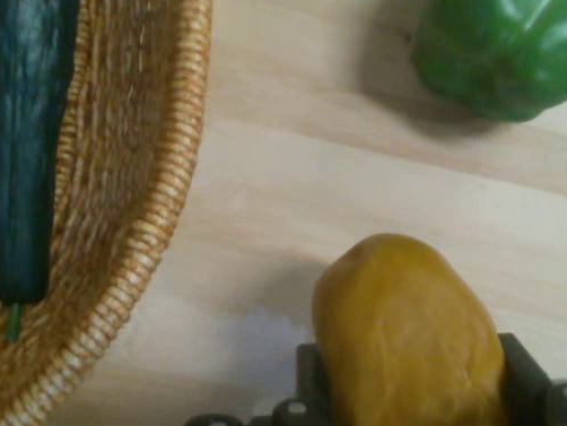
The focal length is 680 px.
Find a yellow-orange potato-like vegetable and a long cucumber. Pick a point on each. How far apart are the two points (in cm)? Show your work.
Yellow-orange potato-like vegetable: at (411, 348), depth ≈ 15.8 cm
Long cucumber: at (20, 138), depth ≈ 21.8 cm
Difference across the image ≈ 12.7 cm
Depth difference = 21.8 - 15.8 = 6.0 cm
Straight-line distance = √(difference across the image² + depth difference²) = √(12.7² + 6.0²) = 14.0 cm
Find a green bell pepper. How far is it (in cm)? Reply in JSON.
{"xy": [515, 41], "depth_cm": 21.8}
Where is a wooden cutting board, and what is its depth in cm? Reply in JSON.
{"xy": [350, 206], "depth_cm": 25.3}
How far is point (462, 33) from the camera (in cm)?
22.2
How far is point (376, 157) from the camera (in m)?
0.256
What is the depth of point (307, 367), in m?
0.168
